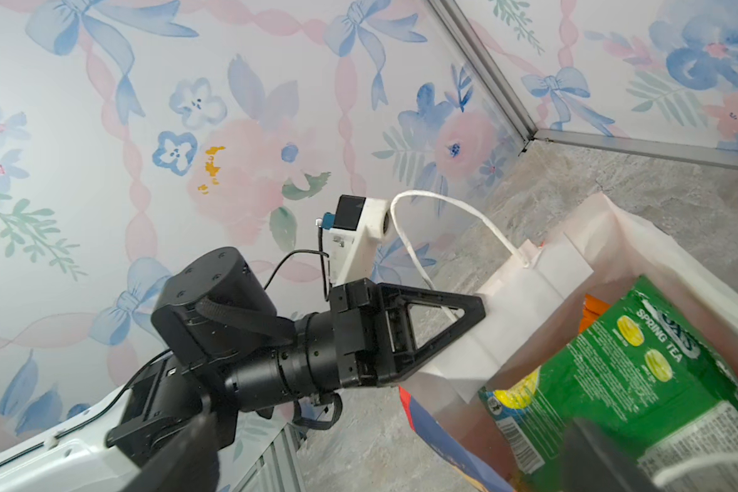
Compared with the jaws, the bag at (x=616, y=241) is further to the right in the image.
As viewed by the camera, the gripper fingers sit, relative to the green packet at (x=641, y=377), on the left.
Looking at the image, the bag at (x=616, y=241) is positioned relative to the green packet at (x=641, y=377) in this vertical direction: up.
